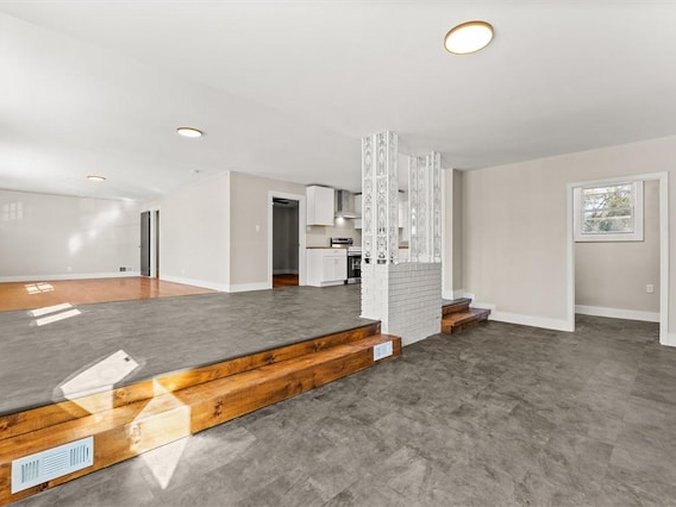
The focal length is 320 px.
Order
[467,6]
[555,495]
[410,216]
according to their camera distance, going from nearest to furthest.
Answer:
[555,495]
[467,6]
[410,216]

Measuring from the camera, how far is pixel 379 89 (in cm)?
262

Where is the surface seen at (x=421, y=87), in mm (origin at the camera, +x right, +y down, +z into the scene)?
(686, -1347, 2574)

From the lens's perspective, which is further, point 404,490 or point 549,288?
point 549,288

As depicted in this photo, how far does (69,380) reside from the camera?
1.97 m

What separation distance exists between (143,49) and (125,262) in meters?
9.13

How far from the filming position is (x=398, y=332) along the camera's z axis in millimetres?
3573

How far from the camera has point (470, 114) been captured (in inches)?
120

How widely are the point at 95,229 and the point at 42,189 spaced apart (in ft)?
5.09

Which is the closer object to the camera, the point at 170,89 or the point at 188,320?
the point at 170,89

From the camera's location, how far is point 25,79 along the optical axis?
272 cm

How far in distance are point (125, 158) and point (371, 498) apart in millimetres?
5615

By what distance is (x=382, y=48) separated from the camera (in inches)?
81.9

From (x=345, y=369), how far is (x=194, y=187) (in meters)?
5.82

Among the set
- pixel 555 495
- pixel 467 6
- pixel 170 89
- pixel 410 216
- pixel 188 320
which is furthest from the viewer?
pixel 410 216

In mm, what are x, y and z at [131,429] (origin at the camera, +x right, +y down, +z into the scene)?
(-1069, 913, 1716)

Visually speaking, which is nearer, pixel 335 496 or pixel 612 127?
pixel 335 496

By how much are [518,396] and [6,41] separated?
4.31m

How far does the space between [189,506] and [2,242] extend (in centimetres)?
993

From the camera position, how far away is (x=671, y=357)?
3.10m

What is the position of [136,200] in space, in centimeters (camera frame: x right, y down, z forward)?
(-582, -154, 957)

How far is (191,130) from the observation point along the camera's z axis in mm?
3786

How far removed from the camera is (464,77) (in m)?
2.40
